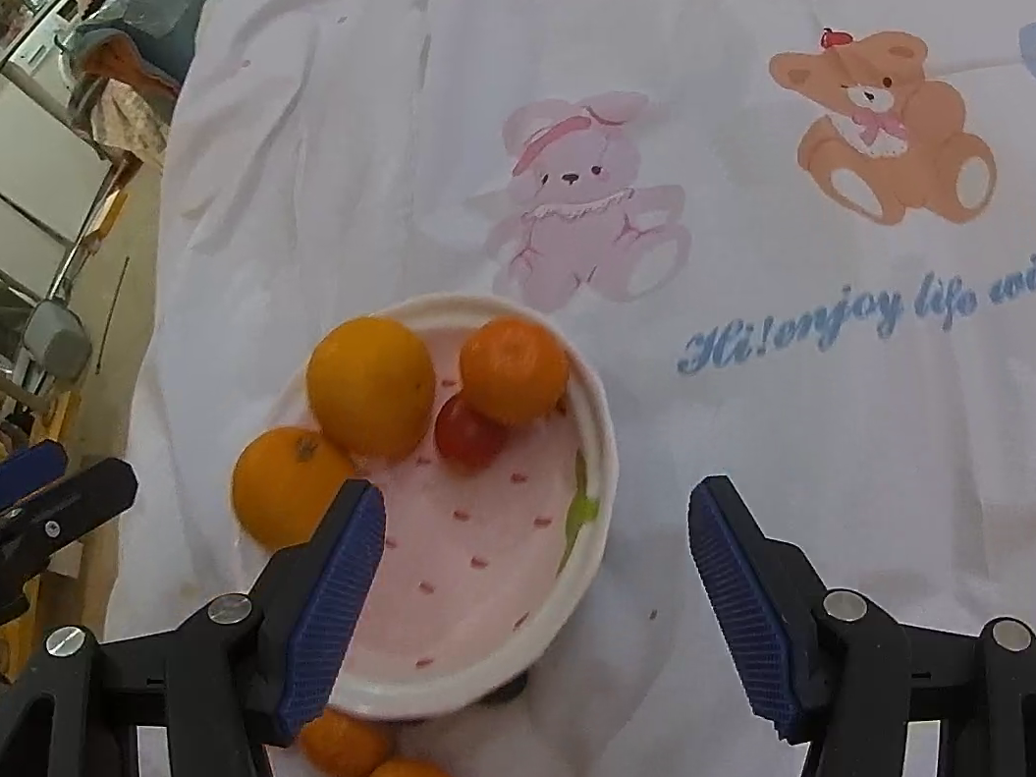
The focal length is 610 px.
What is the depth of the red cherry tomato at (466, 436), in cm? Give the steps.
Actual size ≈ 3.0 cm
Opposite edges: (438, 416), (495, 458)
Size in the image = √((495 − 438)² + (458 − 416)²) = 71 px
Depth = focal length × actual size ÷ size in the image = 610 × 3.0 ÷ 71 = 25.8 cm
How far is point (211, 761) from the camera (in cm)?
4.8
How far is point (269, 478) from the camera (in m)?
0.238
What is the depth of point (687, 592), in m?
0.202
